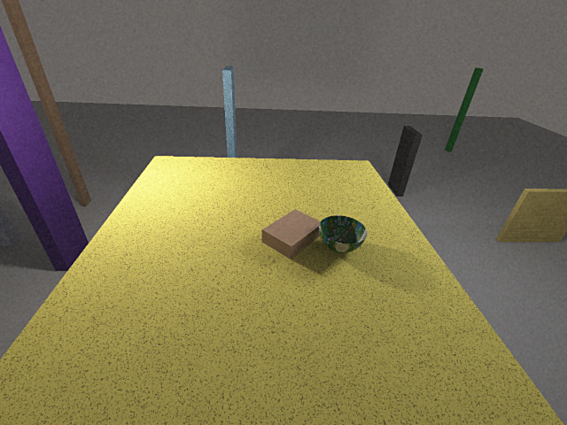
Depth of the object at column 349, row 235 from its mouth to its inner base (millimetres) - 76 millimeters
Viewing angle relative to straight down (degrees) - 57 degrees
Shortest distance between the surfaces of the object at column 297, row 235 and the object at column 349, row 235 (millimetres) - 9 millimeters
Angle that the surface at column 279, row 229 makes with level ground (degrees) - 0 degrees
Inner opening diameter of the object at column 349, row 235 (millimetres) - 152 millimeters
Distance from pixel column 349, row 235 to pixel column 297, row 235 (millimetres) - 191 millimeters
